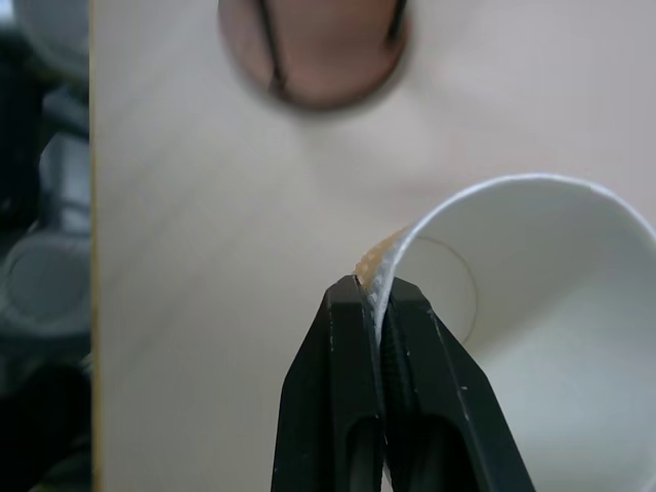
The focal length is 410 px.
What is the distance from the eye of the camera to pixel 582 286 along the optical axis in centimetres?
10.3

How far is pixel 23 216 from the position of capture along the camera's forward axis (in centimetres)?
32.4

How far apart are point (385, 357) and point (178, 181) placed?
18.1cm

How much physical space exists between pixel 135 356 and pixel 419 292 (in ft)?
0.600

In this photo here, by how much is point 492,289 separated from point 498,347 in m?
0.020

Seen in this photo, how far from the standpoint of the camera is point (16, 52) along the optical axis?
0.330 m

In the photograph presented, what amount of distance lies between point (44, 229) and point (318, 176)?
252 millimetres

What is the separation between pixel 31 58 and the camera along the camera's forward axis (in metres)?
0.335

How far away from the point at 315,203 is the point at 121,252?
0.351 ft

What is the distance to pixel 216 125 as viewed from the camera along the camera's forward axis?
0.221 meters

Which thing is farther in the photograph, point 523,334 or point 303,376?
point 523,334

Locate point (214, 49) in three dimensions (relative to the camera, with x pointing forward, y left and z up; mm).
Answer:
(224, 60, 110)

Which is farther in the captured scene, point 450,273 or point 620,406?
point 450,273

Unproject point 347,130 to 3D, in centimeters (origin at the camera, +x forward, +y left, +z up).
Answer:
(22.1, -1.4, 6.4)

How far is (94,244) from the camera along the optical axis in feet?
0.703

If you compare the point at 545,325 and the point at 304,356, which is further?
the point at 545,325

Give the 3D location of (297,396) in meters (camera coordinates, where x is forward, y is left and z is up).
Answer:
(0.063, 0.004, -0.023)

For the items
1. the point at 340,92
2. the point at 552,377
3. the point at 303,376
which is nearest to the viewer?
the point at 303,376

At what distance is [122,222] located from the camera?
0.215 m

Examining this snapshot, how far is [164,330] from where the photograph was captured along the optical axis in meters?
0.210

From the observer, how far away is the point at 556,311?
0.378 ft

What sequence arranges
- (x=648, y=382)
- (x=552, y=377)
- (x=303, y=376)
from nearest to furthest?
(x=303, y=376) → (x=648, y=382) → (x=552, y=377)
